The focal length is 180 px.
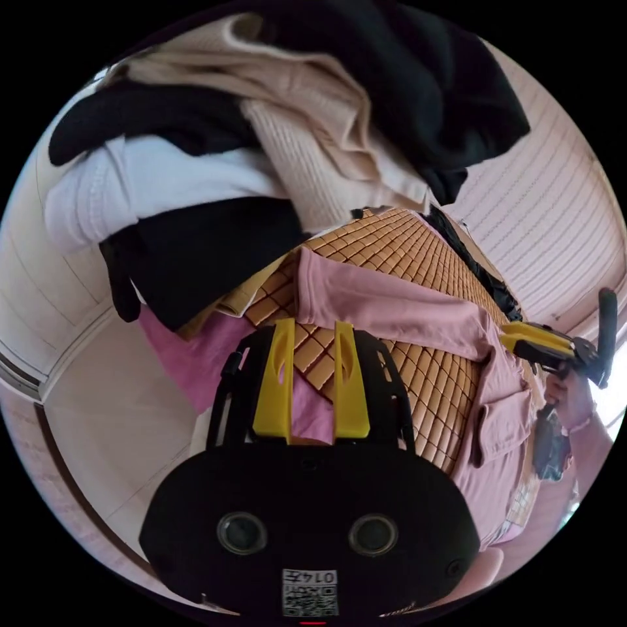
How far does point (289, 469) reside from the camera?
1.72 inches

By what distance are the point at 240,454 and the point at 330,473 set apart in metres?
0.03

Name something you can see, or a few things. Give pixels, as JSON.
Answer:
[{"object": "sleeve", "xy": [392, 307]}]

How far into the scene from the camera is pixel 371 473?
0.04 meters

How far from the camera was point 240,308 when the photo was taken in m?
0.21

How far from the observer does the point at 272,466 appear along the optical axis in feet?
0.14

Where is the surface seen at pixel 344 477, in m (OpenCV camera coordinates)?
(0.008, 0.047, 0.042)

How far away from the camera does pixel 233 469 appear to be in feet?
0.14

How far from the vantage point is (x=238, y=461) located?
44mm

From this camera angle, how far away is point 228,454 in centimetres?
4.6

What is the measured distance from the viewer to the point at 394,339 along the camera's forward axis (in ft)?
0.97

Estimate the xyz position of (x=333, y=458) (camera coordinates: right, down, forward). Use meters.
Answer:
(0.005, 0.043, 0.047)
